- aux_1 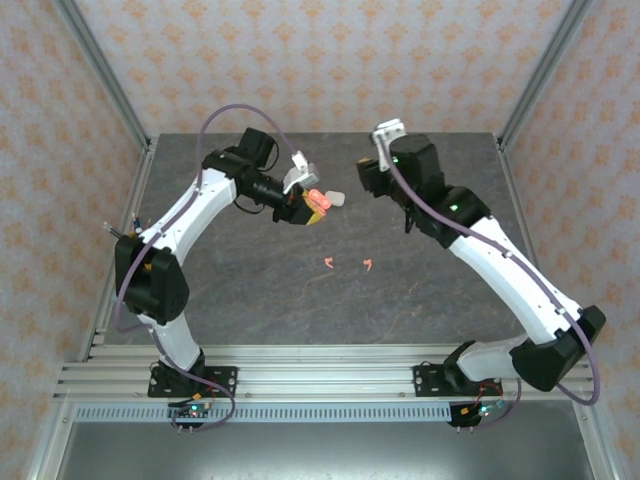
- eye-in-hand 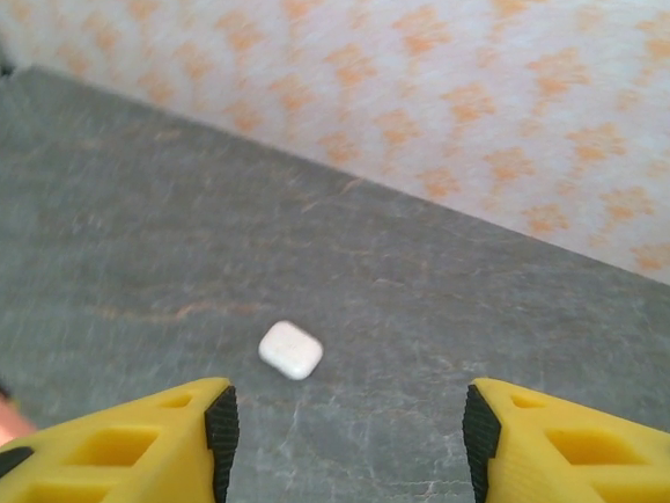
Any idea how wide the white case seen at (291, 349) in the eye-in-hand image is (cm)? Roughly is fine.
about 6 cm
